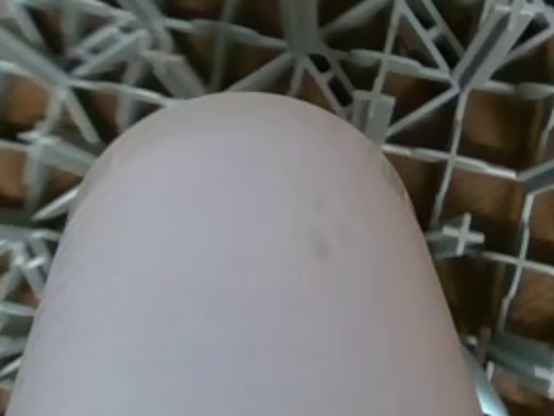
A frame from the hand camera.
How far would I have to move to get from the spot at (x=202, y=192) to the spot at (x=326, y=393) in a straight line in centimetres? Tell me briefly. Roughly 3.6 cm in a straight line.
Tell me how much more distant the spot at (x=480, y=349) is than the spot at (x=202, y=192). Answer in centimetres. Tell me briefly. About 18.3 cm.
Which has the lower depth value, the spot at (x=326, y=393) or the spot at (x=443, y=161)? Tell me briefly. The spot at (x=326, y=393), it seems.
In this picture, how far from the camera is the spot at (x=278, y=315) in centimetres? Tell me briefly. Roughly 7.5 cm.
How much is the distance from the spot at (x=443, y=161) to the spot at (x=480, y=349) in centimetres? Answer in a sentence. That's roughly 8.4 cm.
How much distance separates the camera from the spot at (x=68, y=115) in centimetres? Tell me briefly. Depth: 30.4 cm.
